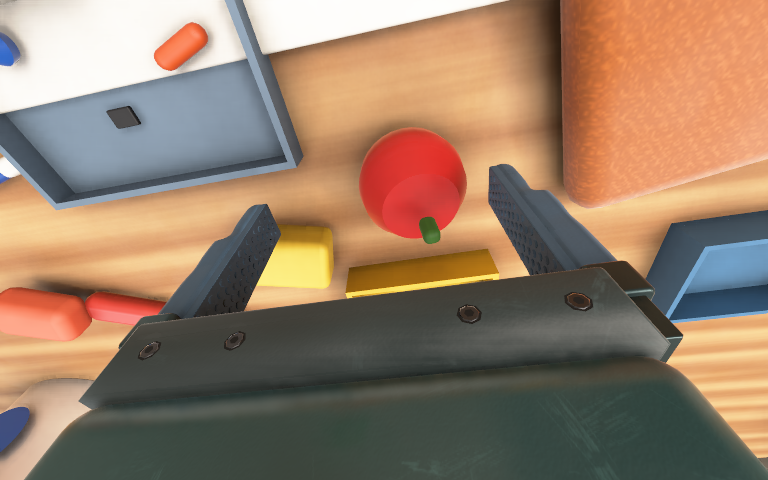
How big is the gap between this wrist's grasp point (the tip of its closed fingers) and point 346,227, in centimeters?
7.0

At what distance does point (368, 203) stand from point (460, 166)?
0.05 metres

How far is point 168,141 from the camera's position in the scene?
17.5 centimetres

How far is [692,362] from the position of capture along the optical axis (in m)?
0.32

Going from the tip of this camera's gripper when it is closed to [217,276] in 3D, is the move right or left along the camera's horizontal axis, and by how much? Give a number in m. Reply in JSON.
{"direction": "left", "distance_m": 0.057}

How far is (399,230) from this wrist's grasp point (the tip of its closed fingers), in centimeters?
1.9

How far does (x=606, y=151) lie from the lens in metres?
0.15

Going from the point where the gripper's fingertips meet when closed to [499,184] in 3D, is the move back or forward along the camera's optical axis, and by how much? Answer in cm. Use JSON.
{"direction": "back", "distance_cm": 2.5}

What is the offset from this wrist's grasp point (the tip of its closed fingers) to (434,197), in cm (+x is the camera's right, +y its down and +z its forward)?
(2.8, -0.2, -0.6)

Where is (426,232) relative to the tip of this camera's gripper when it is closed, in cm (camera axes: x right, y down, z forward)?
(2.2, 1.6, -2.0)

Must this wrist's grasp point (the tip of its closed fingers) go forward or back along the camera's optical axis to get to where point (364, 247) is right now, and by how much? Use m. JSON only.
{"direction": "forward", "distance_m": 0.076}

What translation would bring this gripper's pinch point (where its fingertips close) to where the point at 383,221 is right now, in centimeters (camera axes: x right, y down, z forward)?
(0.3, 1.0, 0.1)

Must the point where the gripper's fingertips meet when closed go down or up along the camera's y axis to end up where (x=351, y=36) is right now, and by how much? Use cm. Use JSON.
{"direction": "up", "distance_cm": 8.3}

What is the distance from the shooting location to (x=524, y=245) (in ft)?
0.36

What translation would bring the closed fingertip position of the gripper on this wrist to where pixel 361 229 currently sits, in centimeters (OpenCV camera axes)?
(-1.3, 1.1, 6.6)

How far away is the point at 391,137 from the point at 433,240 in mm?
58

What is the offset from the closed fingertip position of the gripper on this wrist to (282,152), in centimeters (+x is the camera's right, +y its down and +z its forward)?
(-5.8, -3.4, 2.8)

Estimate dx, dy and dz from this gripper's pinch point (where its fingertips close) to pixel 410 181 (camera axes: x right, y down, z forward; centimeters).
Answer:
(1.6, -0.8, -1.3)

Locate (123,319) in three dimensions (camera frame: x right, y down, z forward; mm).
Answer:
(-220, 67, 250)
